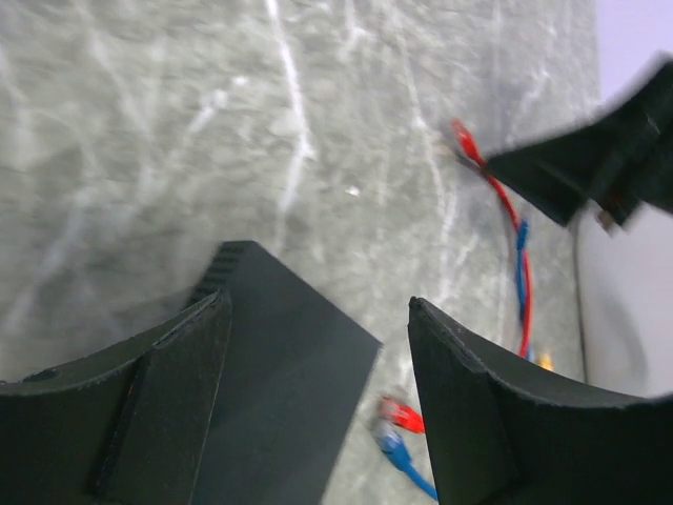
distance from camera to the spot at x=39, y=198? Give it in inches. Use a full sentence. In camera coordinates, the spot at x=39, y=198 has a depth of 5.5 inches.
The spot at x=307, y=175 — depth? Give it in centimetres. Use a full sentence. The spot at x=307, y=175 is at a depth of 22.1 centimetres.
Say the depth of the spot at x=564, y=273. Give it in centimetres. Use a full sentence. The distance from the camera to the spot at x=564, y=273 is 50.7 centimetres.
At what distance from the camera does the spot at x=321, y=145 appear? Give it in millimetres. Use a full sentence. The estimated depth of the spot at x=321, y=145 from the camera is 228 millimetres.
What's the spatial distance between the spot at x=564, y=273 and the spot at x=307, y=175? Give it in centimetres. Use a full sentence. The segment joining the spot at x=564, y=273 and the spot at x=307, y=175 has a length of 41.8 centimetres.
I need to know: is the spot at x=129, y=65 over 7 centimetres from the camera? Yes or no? Yes.
